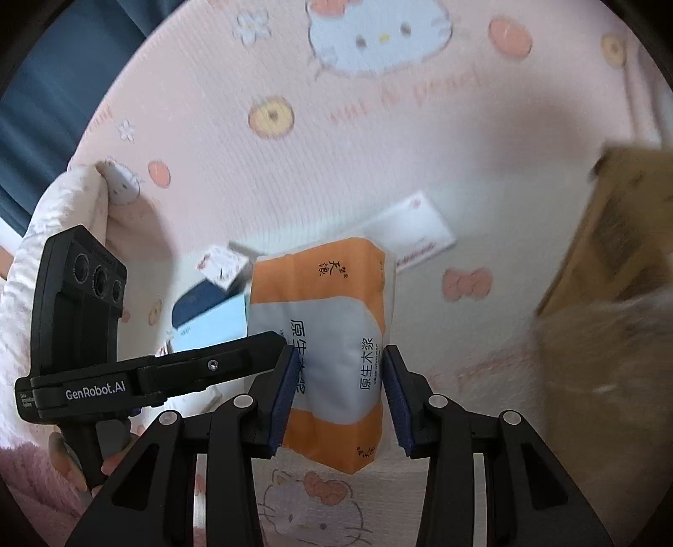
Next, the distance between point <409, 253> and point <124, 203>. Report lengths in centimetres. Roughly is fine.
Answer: Approx. 66 cm
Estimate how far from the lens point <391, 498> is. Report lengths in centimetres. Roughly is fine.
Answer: Approx. 19 cm
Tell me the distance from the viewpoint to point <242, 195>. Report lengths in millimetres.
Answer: Approx. 405 mm
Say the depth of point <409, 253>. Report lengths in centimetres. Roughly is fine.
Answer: Approx. 31 cm
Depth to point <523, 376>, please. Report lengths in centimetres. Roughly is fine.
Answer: Approx. 19 cm
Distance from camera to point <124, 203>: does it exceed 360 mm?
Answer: Yes
